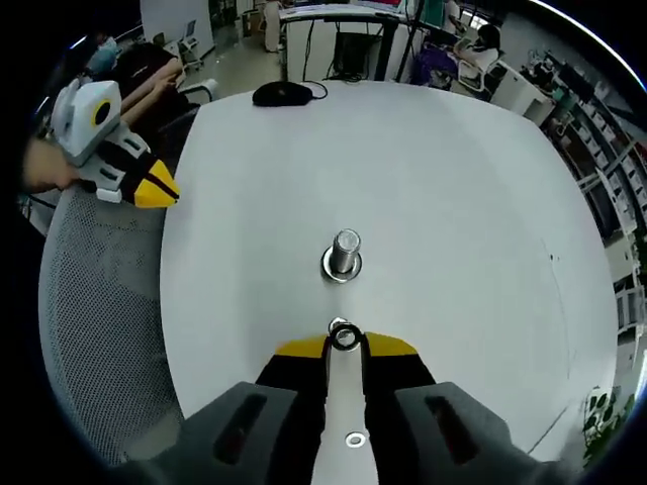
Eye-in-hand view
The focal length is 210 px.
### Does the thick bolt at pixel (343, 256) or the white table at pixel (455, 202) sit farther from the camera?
The white table.

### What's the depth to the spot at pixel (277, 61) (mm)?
1942 mm.

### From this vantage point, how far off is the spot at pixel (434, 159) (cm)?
29.0 cm.

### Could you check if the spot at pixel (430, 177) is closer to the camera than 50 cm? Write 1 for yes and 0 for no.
1

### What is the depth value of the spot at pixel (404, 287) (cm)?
20.7 cm.

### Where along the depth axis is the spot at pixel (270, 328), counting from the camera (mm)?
181 mm.

